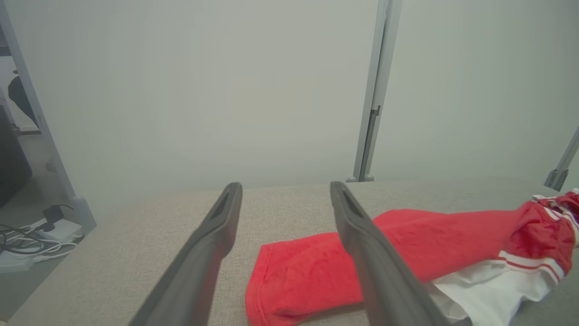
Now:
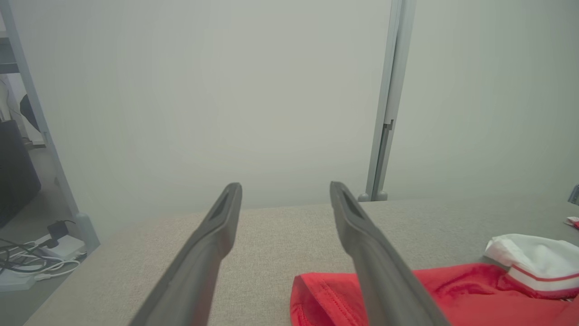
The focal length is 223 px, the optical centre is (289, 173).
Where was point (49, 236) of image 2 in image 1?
[45, 220]
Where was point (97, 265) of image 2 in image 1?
[101, 237]
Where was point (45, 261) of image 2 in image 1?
[42, 243]
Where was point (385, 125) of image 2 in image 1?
[372, 111]
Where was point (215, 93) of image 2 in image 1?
[208, 77]
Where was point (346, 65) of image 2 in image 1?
[335, 51]
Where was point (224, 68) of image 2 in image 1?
[216, 52]
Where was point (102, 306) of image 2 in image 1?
[109, 270]
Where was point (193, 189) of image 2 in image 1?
[188, 171]
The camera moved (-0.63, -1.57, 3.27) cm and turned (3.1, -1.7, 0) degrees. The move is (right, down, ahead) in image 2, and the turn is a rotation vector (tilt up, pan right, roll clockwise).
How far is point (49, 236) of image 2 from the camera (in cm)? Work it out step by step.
Same point in image 1: (45, 220)
Lens distortion: too large to triangulate
Depth ≈ 90.5 cm
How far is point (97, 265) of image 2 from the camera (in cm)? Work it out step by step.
Same point in image 1: (101, 237)
Lens distortion: too large to triangulate
Depth ≈ 33.6 cm
